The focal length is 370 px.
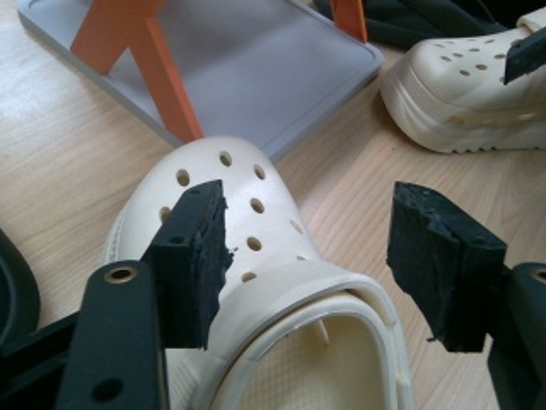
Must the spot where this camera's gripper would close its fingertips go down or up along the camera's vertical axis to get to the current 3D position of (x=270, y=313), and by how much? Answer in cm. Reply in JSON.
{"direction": "down", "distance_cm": 3.2}

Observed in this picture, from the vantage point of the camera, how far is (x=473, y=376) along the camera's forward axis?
0.221m

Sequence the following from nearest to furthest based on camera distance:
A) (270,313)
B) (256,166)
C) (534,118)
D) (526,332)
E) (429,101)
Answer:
(526,332) < (270,313) < (256,166) < (429,101) < (534,118)

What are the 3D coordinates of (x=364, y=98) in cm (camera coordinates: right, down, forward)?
(8.7, -10.1, 35.2)

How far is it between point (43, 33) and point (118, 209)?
18.0cm

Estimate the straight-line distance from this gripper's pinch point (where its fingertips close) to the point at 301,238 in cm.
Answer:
6.3

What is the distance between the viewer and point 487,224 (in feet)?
0.965

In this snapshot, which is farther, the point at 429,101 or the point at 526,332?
the point at 429,101

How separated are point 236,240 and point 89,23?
0.630 feet

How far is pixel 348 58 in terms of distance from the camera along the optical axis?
1.194ft

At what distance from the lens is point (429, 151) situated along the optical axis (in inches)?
12.92

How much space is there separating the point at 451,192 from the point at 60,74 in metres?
0.327

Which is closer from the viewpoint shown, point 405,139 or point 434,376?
point 434,376

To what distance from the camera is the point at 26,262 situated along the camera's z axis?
18.6 cm

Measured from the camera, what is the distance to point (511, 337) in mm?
67

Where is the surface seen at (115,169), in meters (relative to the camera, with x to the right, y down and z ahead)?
(-0.106, -0.024, 0.249)

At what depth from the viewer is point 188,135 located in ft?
0.816

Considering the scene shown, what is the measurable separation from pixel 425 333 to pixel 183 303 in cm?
20.0

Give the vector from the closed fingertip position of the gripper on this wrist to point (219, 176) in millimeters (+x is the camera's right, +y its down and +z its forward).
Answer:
(-36, -16, 69)

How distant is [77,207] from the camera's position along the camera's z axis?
0.228 m

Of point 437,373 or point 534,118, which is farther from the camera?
point 534,118

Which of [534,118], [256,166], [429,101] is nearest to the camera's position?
[256,166]

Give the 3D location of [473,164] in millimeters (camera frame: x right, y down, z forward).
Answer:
(180, -36, 331)

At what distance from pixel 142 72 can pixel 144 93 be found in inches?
1.58

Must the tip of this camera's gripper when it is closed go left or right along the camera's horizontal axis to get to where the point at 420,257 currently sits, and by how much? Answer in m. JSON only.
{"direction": "right", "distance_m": 0.026}

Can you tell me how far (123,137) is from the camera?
0.869 ft

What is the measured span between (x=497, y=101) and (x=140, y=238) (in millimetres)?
290
